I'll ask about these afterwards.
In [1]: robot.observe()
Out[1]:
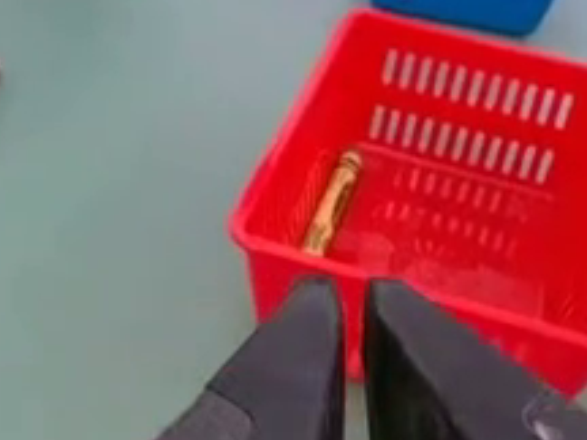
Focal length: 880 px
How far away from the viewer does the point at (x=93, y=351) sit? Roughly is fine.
28 cm
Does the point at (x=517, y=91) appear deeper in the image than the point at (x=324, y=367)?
yes
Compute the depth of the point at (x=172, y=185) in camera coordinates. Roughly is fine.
35 cm
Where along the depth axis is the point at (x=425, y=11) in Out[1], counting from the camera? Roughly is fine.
48 cm
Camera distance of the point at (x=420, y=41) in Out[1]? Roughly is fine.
35 cm
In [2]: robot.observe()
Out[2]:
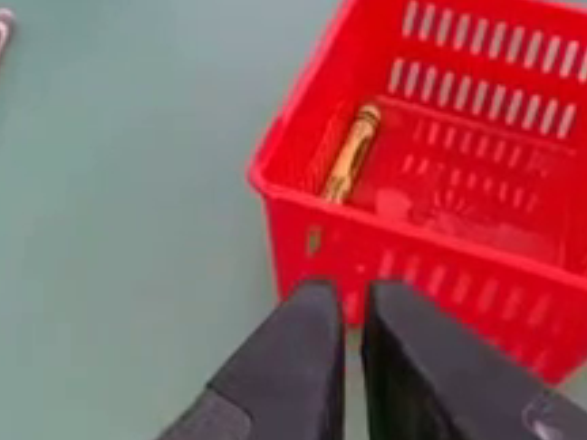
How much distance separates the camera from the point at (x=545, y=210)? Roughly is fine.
34 cm
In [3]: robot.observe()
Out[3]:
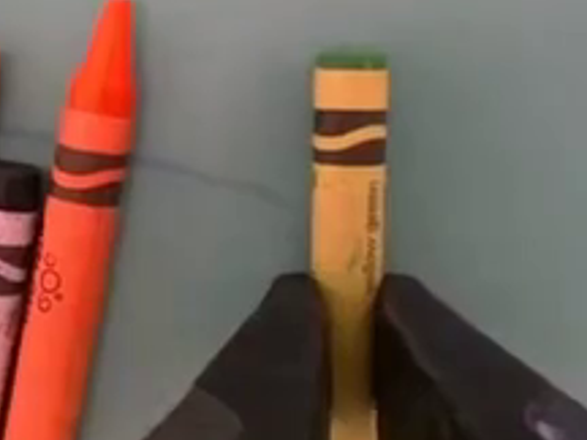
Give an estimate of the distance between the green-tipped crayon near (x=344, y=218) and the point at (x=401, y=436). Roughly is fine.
2 cm
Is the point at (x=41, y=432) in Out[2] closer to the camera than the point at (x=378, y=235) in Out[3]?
no
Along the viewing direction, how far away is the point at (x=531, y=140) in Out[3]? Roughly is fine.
9 cm
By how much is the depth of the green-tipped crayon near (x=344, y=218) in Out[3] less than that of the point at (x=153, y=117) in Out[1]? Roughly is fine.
29 cm
